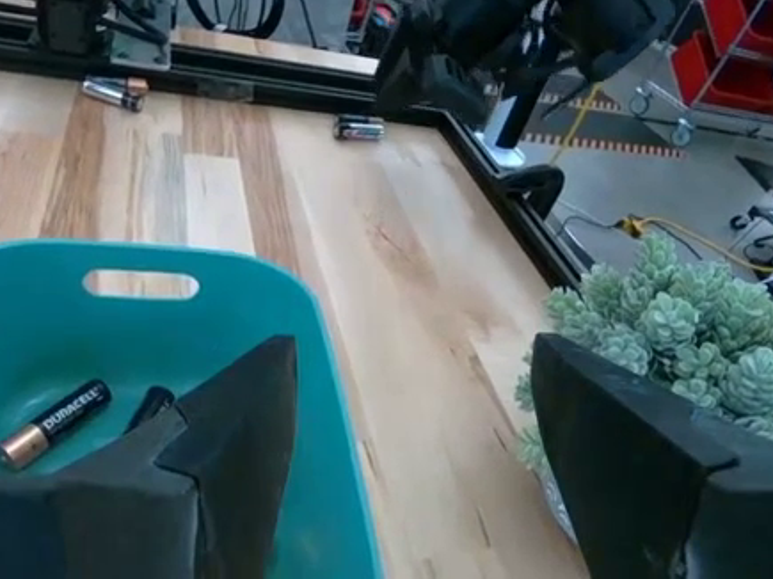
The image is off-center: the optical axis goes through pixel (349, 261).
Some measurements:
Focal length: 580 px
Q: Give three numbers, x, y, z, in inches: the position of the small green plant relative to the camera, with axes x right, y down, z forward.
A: (4.9, 0.9, 8.5)
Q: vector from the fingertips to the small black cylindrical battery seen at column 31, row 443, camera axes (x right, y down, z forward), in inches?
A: (-5.7, 2.2, 4.9)
